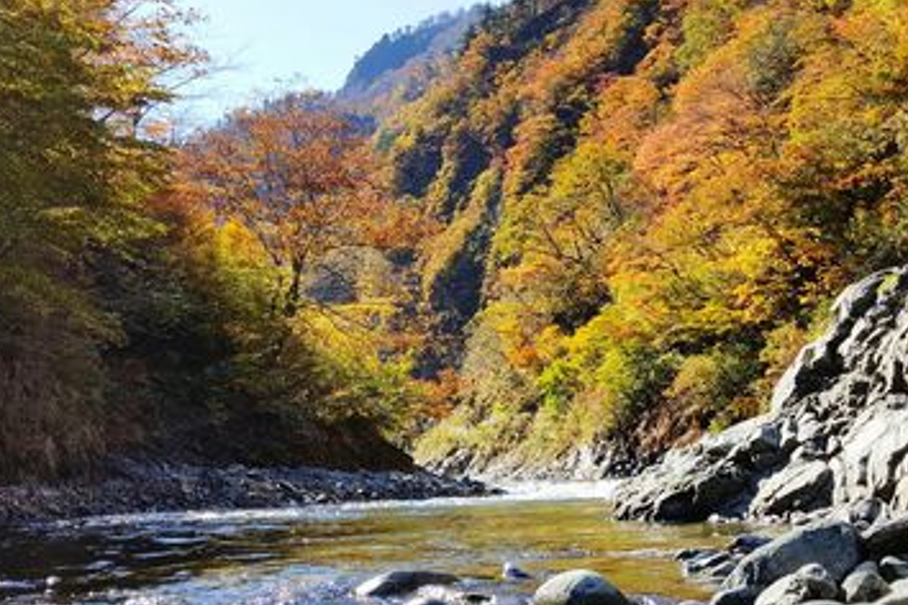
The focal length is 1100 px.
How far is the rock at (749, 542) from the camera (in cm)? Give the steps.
Opposite edges: (728, 551), (768, 536)
Real span ≈ 36.7 cm
Apparent span = sqrt((768 - 728)^2 + (551 - 536)^2) = 43 px
Distance from the camera = focal length * real span / apparent span = 1100 * 36.7 / 43 = 938.8 cm
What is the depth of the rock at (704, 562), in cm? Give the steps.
Opposite edges: (682, 568), (732, 554)
Real span ≈ 41.5 cm
Apparent span = sqrt((732 - 682)^2 + (568 - 554)^2) = 52 px
Distance from the camera = focal length * real span / apparent span = 1100 * 41.5 / 52 = 877.9 cm
